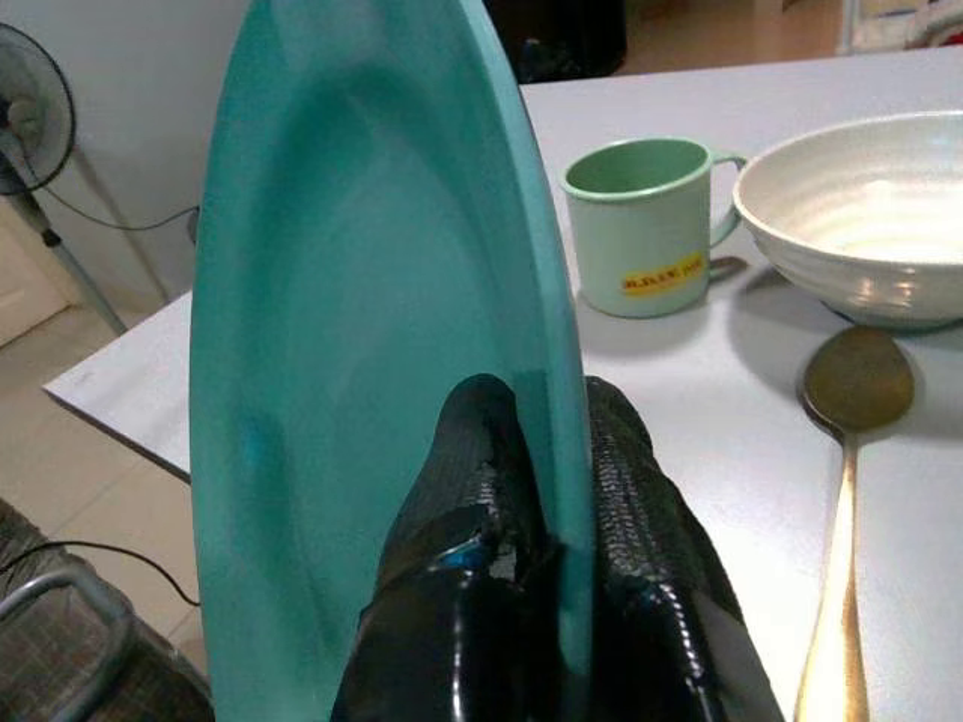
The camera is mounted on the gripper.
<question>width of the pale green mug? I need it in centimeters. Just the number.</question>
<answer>8.2</answer>
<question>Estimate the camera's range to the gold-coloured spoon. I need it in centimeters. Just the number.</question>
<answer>27.3</answer>
